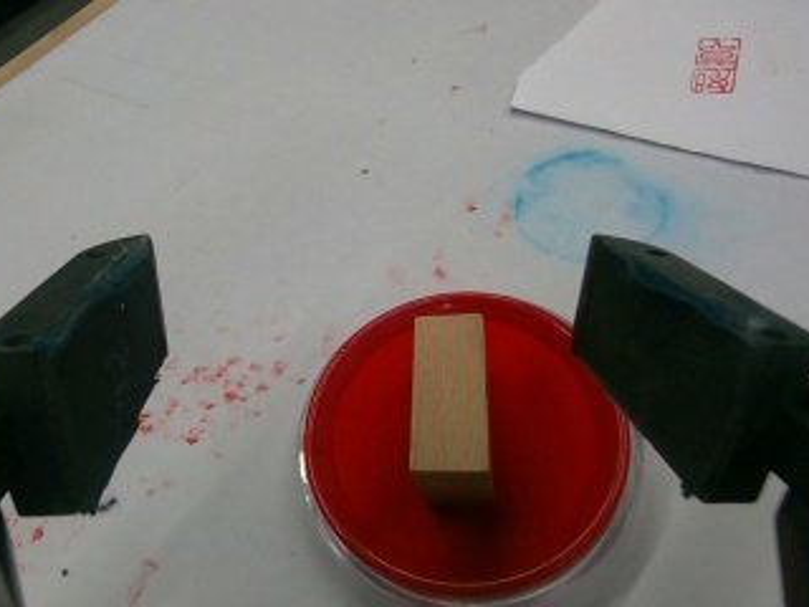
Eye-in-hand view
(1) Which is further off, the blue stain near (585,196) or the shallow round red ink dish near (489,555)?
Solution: blue stain
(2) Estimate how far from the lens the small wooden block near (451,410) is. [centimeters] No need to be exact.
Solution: 11
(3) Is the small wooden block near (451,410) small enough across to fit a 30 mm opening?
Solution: Yes
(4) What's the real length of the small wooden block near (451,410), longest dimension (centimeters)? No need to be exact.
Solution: 4
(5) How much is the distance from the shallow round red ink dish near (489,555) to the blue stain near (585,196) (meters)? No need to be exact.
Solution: 0.12
